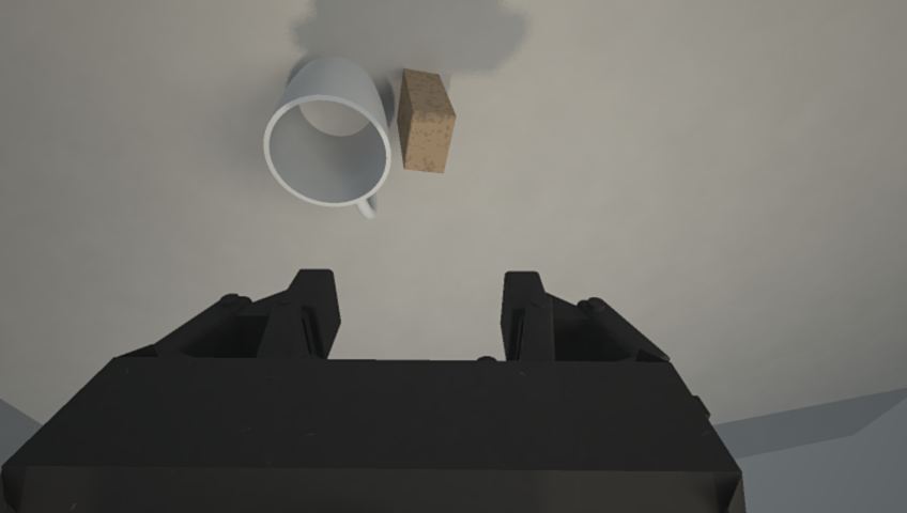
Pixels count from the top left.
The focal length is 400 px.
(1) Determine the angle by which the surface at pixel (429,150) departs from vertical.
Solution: approximately 90 deg
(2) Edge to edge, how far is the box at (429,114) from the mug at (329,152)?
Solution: approximately 0.011 m
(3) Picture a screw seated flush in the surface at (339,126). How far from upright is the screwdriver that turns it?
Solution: approximately 0 deg
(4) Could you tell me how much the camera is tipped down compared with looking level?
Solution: approximately 47 deg
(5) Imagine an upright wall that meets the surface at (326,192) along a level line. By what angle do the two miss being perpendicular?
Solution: approximately 90 deg
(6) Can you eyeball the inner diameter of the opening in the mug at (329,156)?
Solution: approximately 0.074 m
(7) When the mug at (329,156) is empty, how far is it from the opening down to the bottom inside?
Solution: approximately 0.098 m
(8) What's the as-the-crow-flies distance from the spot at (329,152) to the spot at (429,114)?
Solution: approximately 0.112 m
